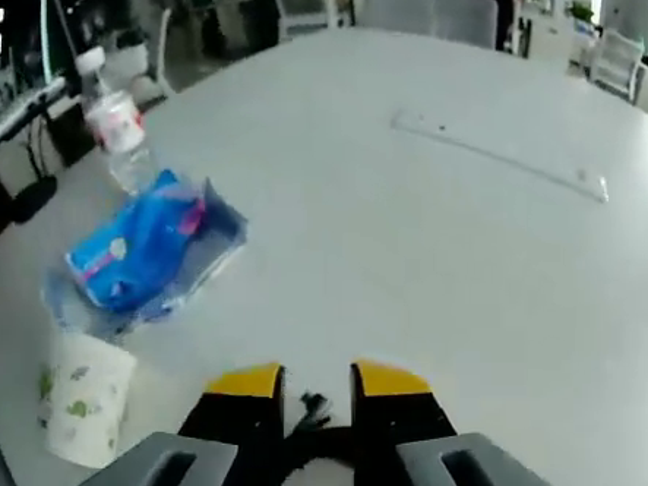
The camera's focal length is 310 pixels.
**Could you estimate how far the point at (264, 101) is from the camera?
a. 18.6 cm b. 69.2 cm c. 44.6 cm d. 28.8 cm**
c

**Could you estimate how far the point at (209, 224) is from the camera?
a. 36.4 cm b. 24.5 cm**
b

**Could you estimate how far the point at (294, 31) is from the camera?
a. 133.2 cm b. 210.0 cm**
b

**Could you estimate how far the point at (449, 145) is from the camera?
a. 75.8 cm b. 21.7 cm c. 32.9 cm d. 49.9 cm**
c

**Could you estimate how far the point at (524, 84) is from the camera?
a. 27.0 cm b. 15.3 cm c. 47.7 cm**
c

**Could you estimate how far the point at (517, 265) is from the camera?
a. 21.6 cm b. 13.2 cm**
a

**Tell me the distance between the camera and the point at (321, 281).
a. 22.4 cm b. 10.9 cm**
a

